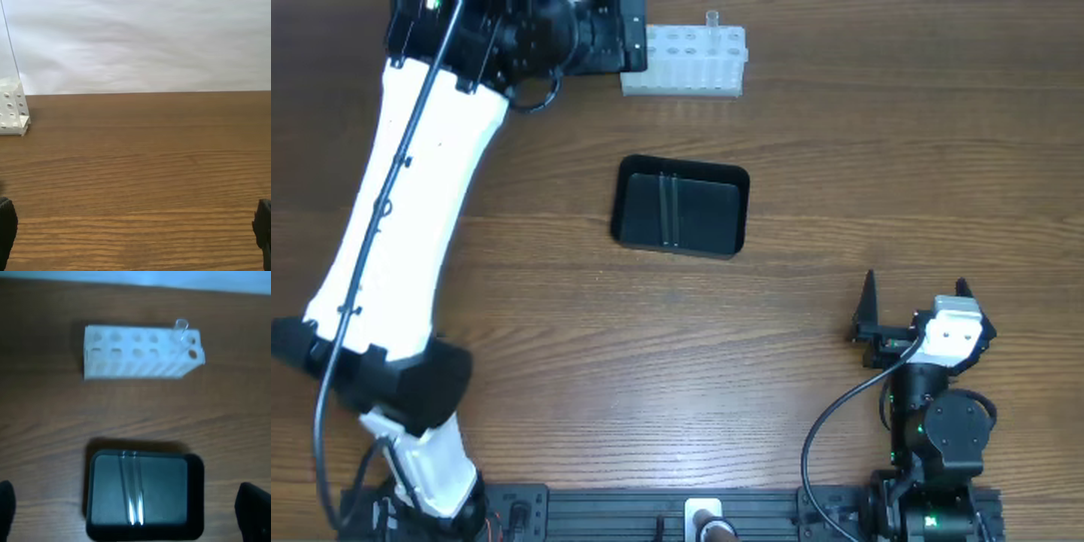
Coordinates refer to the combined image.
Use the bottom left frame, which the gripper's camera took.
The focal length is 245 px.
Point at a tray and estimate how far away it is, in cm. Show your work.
Position in the image: (189, 498)
Edge pixels: (87, 495), (203, 495)
Size in the image = 203 - 87 = 116 px
Real size ~ 18.5 cm
Depth = focal length * real size / size in the image = 245 * 18.5 / 116 = 39.1 cm
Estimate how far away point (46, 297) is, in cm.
43.8
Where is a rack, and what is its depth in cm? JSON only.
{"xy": [140, 352], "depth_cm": 36.0}
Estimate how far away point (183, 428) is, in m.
0.444
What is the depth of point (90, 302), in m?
0.453
